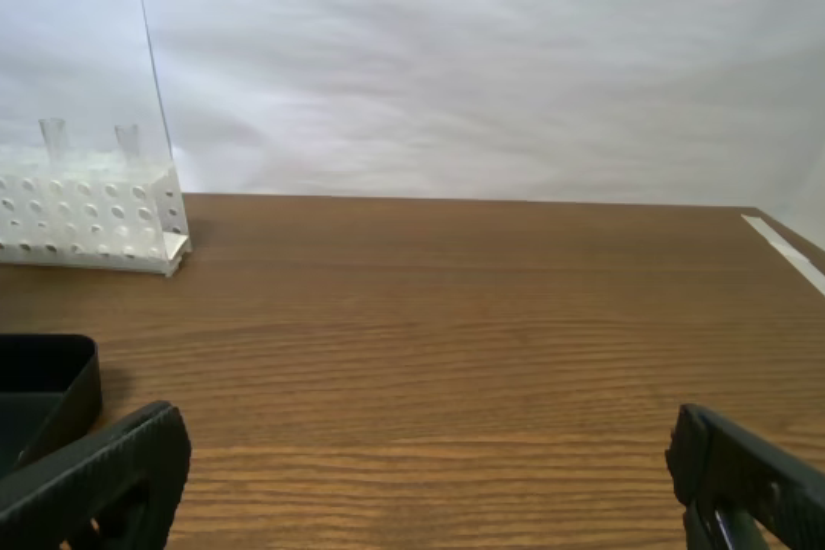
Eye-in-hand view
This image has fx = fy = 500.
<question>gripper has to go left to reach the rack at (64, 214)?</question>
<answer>Yes</answer>
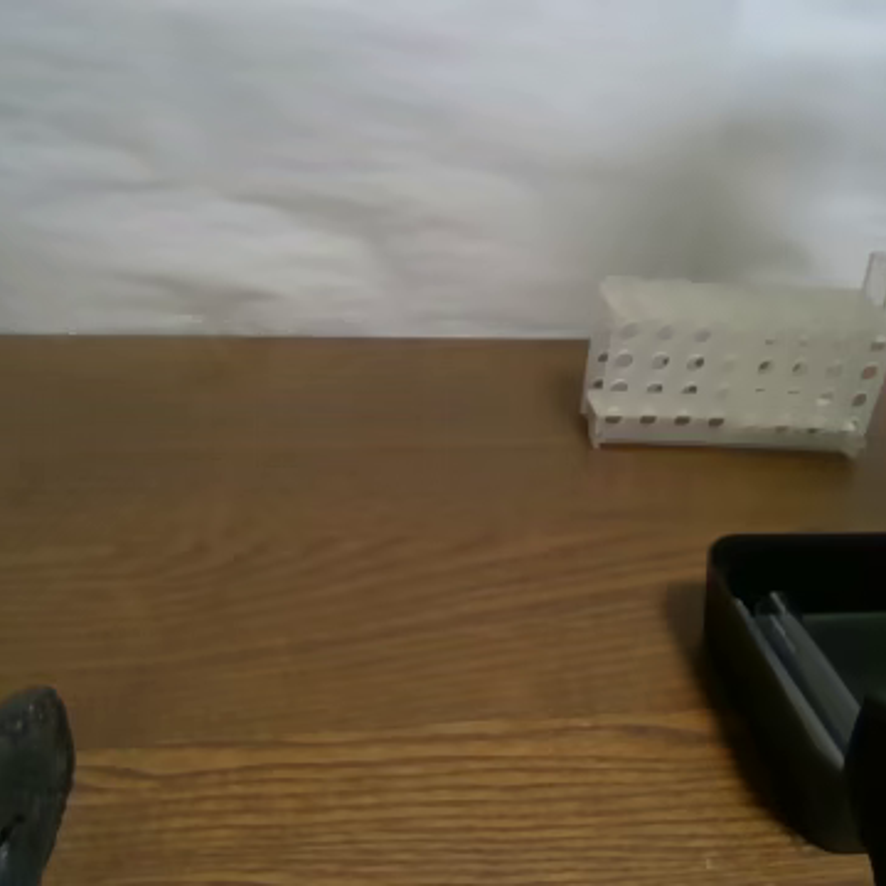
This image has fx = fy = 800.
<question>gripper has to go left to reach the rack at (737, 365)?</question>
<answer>No</answer>
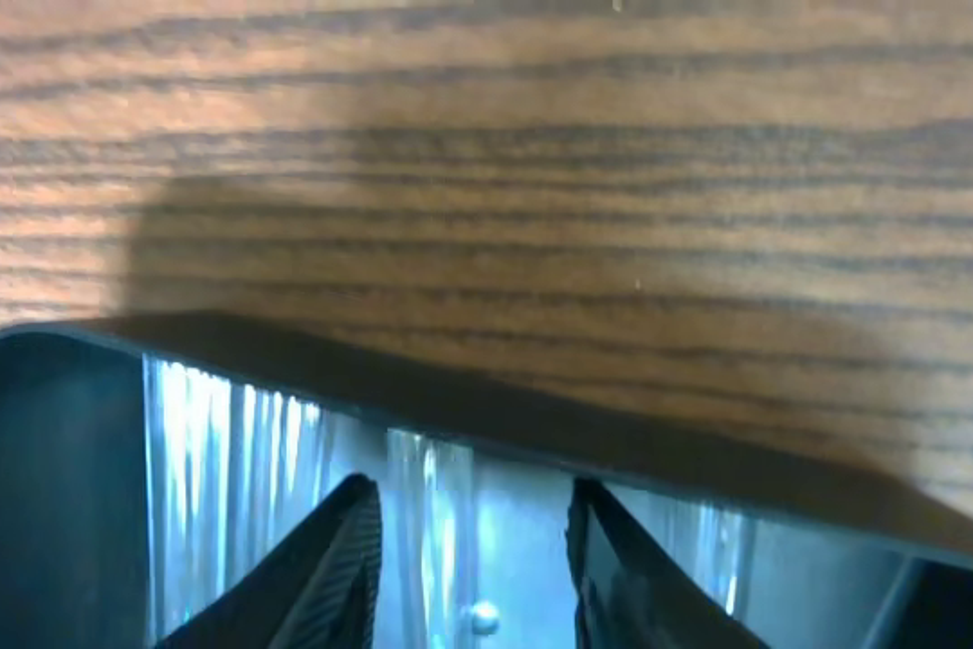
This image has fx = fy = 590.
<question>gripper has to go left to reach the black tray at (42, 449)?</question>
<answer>Yes</answer>
